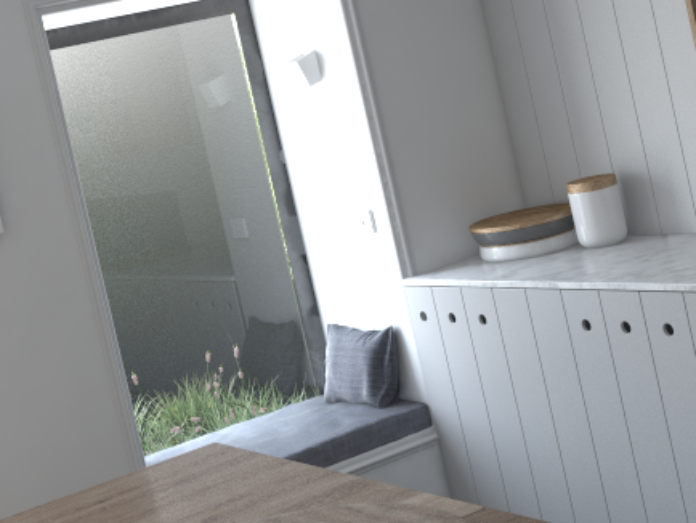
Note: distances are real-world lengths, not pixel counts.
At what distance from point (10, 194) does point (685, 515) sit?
206 cm

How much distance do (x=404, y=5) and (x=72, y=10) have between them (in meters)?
1.19

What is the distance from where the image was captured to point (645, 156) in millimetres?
4505

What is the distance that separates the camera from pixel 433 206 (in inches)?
190

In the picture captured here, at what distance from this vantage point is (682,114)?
4335 mm

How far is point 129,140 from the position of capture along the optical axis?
4.86 metres

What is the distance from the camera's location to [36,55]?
13.3 ft

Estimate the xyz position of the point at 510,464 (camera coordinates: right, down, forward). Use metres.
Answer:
(0.50, 0.63, 4.52)

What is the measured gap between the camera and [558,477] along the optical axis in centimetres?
434

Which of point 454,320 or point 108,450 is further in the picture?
point 454,320

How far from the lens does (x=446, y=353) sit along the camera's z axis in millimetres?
4652

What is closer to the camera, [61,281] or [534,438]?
[61,281]

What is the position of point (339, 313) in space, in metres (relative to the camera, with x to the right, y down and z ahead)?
(-0.03, 0.19, 5.15)

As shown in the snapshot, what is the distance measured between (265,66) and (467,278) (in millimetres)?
1193

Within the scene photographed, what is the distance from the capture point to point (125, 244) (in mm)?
4854

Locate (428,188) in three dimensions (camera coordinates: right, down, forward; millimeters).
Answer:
(269, -248, 4814)

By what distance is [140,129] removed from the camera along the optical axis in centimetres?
488

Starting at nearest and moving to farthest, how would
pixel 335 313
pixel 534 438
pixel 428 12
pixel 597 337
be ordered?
pixel 597 337 < pixel 534 438 < pixel 428 12 < pixel 335 313

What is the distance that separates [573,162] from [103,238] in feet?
5.24

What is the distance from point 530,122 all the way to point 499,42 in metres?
0.30

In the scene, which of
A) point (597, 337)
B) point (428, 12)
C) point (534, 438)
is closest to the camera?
point (597, 337)

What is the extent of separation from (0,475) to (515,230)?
1.78 metres

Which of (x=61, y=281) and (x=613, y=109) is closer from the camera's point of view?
(x=61, y=281)
